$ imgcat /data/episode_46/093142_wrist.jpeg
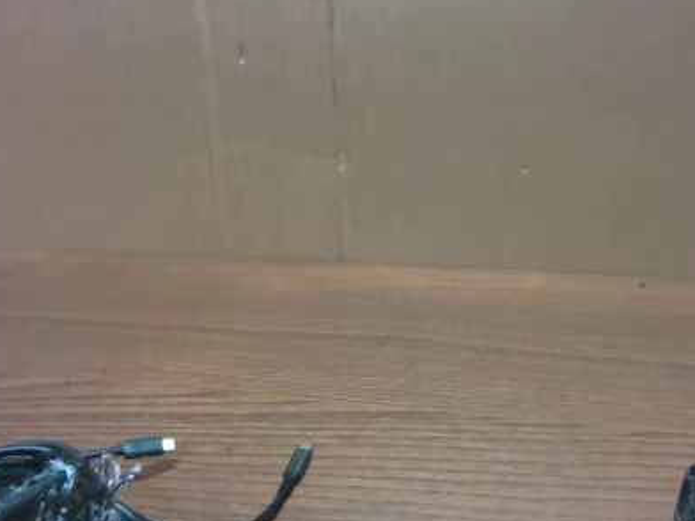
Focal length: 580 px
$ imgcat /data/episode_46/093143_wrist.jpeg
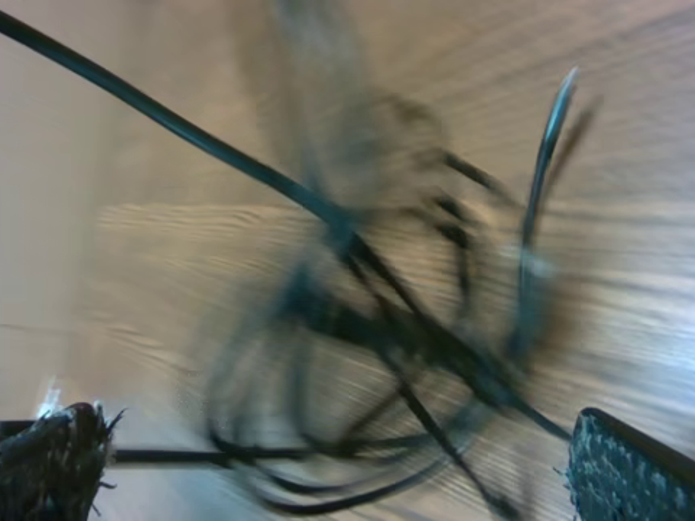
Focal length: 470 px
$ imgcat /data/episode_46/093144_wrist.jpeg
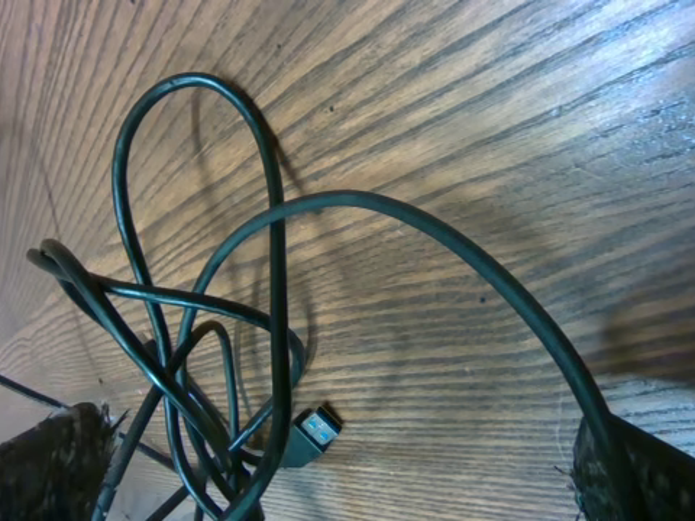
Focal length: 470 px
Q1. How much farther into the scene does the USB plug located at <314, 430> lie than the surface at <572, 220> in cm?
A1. 8.0

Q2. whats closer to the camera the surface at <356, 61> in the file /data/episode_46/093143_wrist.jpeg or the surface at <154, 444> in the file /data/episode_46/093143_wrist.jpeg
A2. surface at <356, 61> in the file /data/episode_46/093143_wrist.jpeg

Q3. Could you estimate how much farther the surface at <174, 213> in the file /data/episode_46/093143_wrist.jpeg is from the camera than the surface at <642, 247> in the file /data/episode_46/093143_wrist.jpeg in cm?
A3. 36.9

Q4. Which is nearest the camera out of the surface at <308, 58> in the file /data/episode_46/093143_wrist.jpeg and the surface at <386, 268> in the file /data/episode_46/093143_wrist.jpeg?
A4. surface at <386, 268> in the file /data/episode_46/093143_wrist.jpeg

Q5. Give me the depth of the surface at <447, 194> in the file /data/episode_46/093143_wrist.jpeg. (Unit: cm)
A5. 29.1

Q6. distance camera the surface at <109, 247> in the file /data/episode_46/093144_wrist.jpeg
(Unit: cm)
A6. 25.2

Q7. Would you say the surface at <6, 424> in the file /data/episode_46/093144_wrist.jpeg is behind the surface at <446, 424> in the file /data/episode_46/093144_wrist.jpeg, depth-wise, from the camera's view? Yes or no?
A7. Yes.

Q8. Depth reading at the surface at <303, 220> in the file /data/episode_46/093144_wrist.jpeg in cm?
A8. 15.3

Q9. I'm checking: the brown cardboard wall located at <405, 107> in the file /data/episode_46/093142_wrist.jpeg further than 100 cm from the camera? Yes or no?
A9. No.

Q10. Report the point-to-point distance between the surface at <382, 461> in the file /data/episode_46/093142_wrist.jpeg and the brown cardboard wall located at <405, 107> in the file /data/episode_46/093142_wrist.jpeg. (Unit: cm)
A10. 36.3

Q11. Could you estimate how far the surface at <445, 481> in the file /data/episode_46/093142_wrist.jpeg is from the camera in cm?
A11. 34.1

